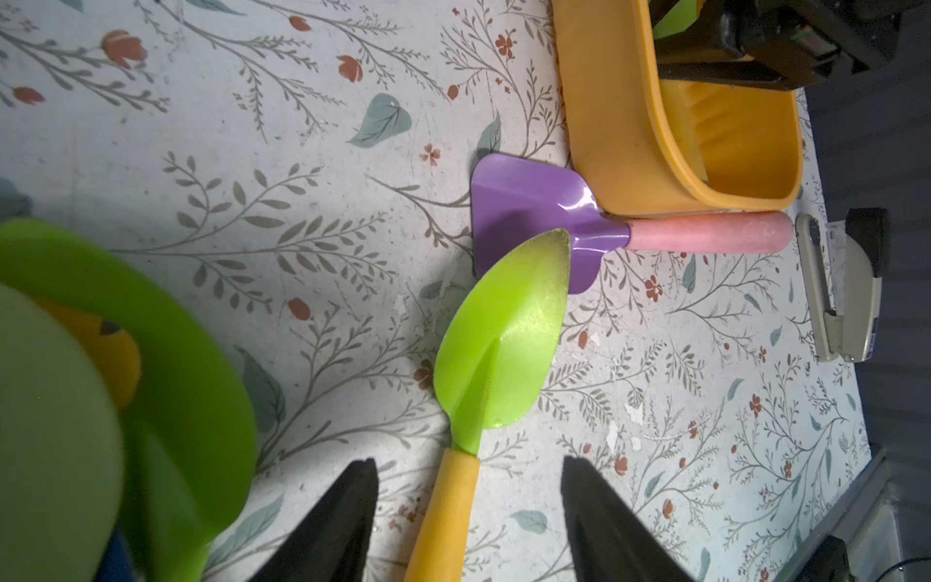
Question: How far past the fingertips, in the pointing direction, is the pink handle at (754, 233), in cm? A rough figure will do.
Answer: Approximately 13 cm.

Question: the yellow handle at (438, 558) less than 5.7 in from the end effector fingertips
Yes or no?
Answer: yes

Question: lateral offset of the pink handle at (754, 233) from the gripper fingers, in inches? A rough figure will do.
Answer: 7 in to the right, more or less.

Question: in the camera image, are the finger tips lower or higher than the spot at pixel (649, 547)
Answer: In the camera image, the finger tips appear higher than the spot at pixel (649, 547).

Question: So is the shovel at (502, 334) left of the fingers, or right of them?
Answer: Going by the photo, right.

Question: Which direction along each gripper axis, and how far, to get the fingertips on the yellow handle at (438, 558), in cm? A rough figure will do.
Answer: Move 1 cm to the left, 6 cm down and 1 cm forward.

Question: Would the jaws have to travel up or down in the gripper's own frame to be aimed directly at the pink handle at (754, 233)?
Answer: In the tool frame, the vertical direction toward the pink handle at (754, 233) is up.

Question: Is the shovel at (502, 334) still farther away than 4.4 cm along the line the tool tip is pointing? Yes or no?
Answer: yes

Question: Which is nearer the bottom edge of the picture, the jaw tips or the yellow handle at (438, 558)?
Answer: The yellow handle at (438, 558) is nearer the bottom of the picture than the jaw tips.

